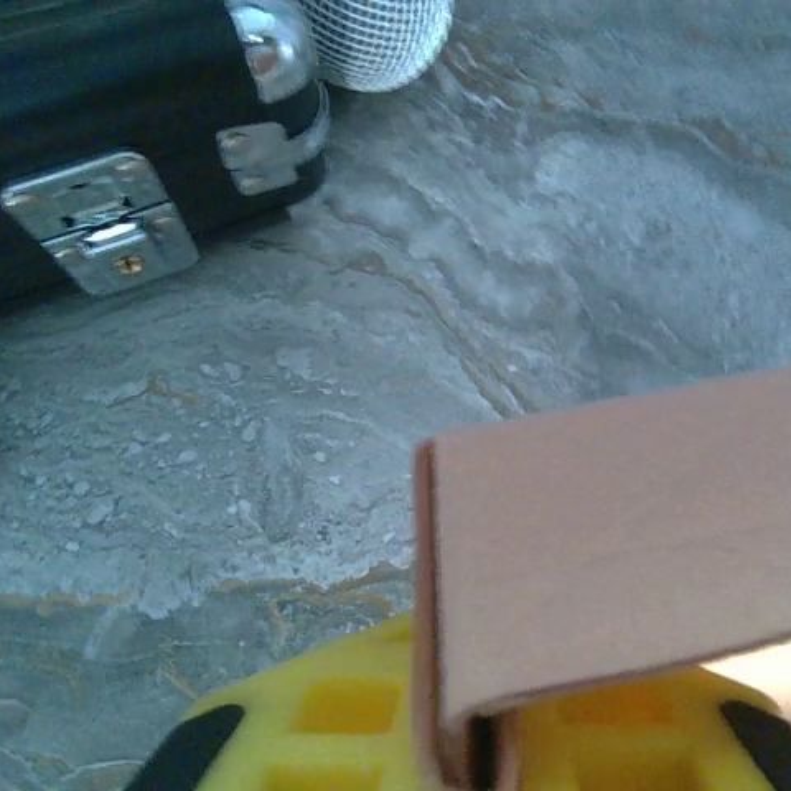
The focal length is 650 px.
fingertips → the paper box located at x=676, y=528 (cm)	4
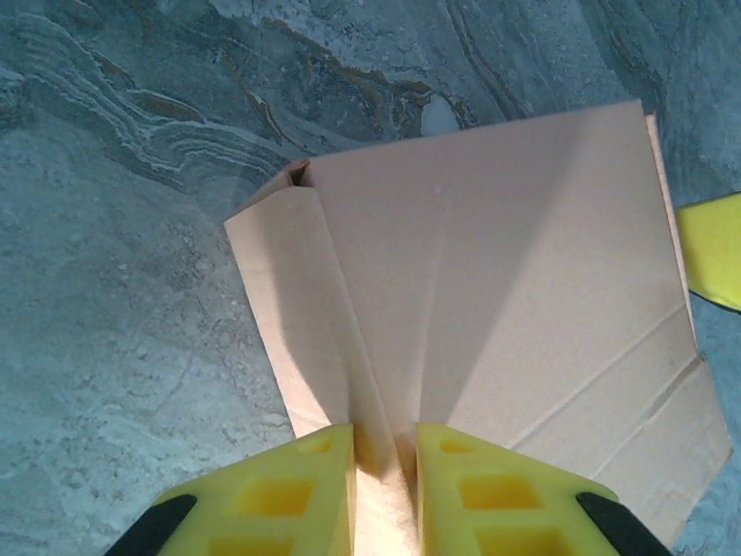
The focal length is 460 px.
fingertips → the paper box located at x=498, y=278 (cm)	5
